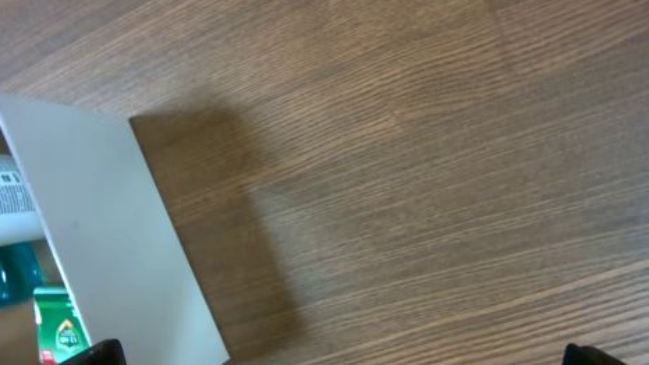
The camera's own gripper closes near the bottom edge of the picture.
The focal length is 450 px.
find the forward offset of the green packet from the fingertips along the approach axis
16.5 centimetres
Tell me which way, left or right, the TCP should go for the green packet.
left
